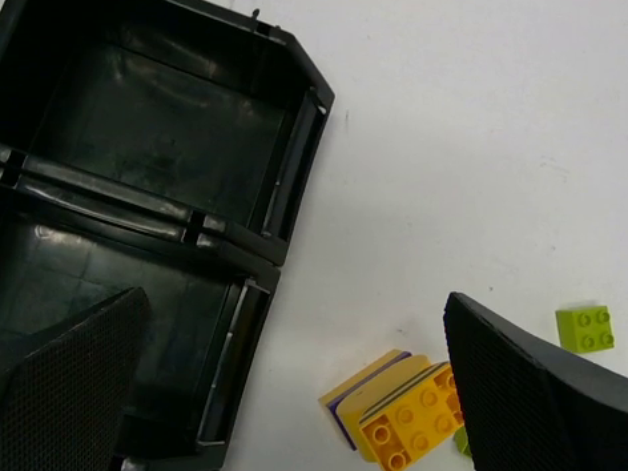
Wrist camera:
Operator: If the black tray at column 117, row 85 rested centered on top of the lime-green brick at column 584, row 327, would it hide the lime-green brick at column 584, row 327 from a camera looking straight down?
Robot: yes
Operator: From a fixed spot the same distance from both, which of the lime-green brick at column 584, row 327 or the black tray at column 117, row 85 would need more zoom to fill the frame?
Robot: the lime-green brick
